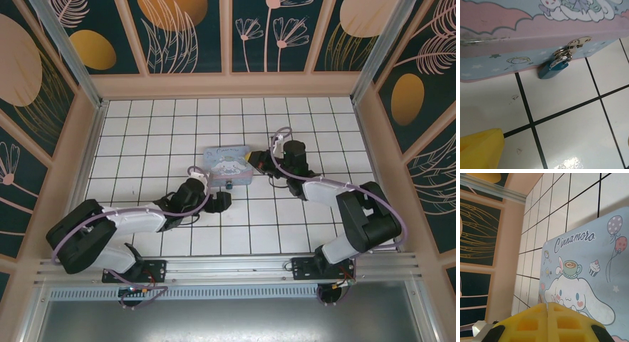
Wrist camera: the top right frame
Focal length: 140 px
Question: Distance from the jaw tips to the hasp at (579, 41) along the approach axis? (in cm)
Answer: 4.2 cm.

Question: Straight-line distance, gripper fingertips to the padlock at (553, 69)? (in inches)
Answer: 2.5 in.

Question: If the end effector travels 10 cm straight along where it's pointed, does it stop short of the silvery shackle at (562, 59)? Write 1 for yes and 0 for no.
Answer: 0

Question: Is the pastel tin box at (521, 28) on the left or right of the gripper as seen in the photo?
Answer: Left.

